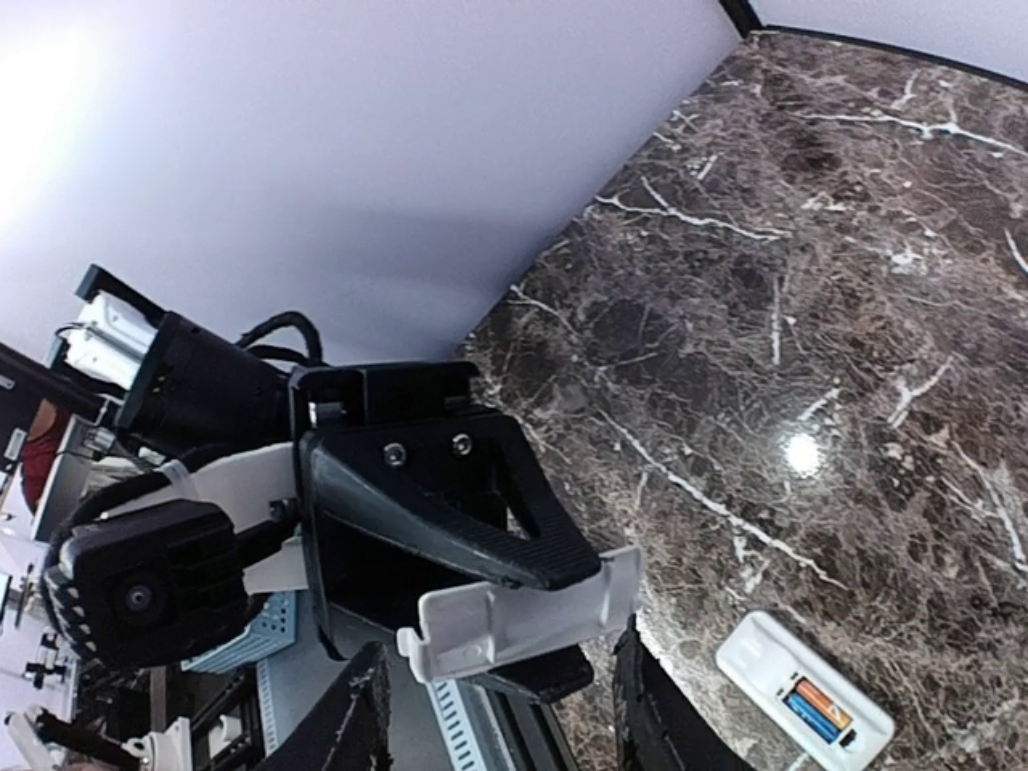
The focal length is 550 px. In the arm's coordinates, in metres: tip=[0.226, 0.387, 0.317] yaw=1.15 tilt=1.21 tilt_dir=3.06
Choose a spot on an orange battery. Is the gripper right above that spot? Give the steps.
Orange battery: at (805, 686)
Spot straight below the gripper: (593, 676)
Gap right in the picture ≈ -0.002 m
Gap up in the picture ≈ -0.002 m
Picture right, in the arm's axes = (cos(yaw), sin(yaw)) = (cos(1.15), sin(1.15)) = (0.408, 0.913)
Picture up, in the arm's axes = (-sin(yaw), cos(yaw)) = (-0.913, 0.408)
Move = gap right × picture right + gap up × picture up = -0.002 × (0.408, 0.913) + (-0.002) × (-0.913, 0.408) = (0.001, -0.003) m
Goal = tip + move = (0.226, 0.387) + (0.001, -0.003) = (0.227, 0.384) m
Distance to move = √(0.001² + (-0.003)²) = 0.003 m
Lined up (within 0.02 m)? 0.003 < 0.02, so yes
